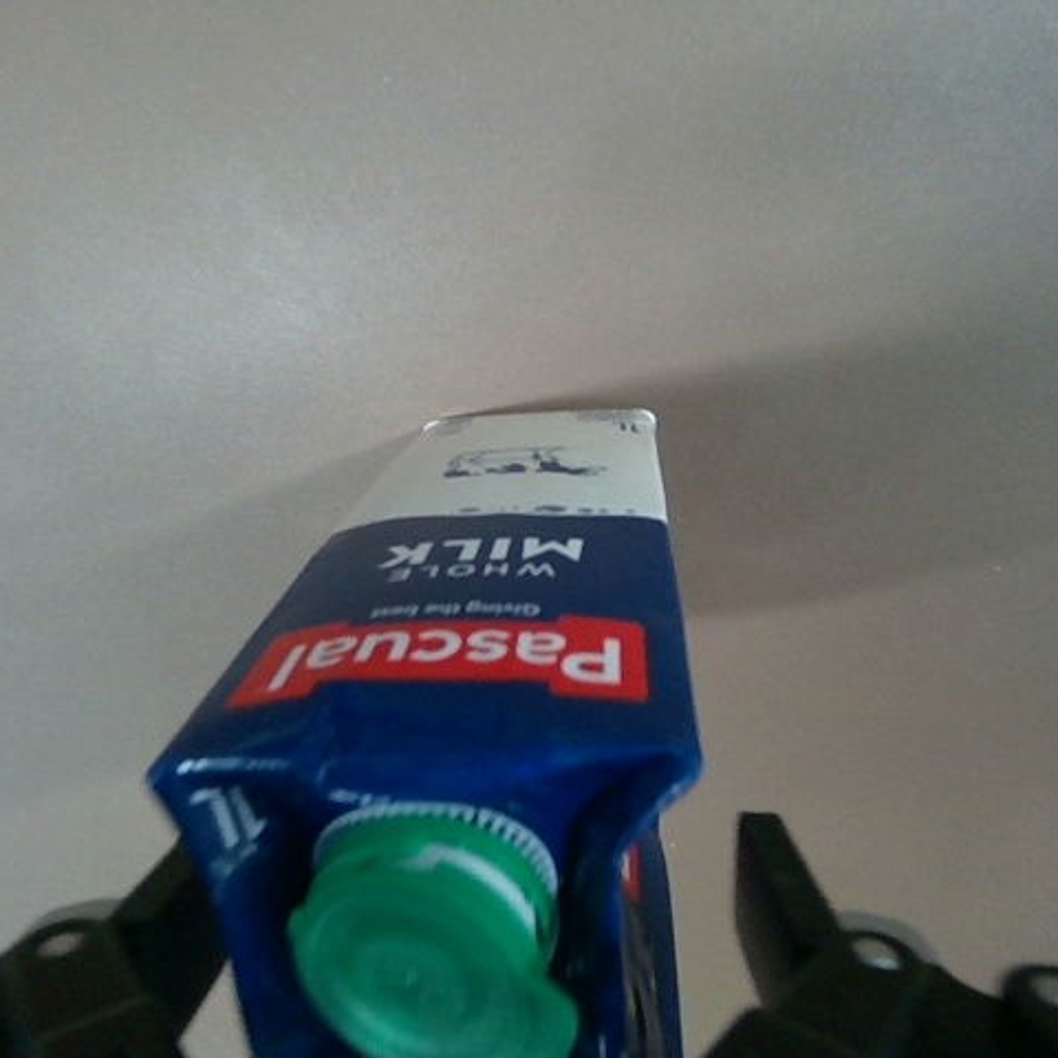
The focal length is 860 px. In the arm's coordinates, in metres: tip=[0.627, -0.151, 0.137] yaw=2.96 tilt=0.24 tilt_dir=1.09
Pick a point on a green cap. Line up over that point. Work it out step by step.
Green cap: at (422, 935)
Going straight down, the gripper lands at: (548, 587)
Offset right in the image ≈ 0.001 m
Offset up in the image ≈ 0.040 m, after correcting for the viewing angle (in raw pixels, the point is below the landing spot)
Image right, in the arm's axes = (cos(yaw), sin(yaw)) = (cos(2.96), sin(2.96)) = (-0.984, 0.181)
Image up, in the arm's axes = (-sin(yaw), cos(yaw)) = (-0.181, -0.984)
Move = offset right × image right + offset up × image up = 0.001 × (-0.984, 0.181) + 0.040 × (-0.181, -0.984) = (-0.008, -0.039) m
Goal = tip + move = (0.627, -0.151) + (-0.008, -0.039) = (0.619, -0.190) m
Distance to move = √((-0.008)² + (-0.039)²) = 0.040 m
Already lined up (within 0.02 m)? 0.040 ≥ 0.02, so no
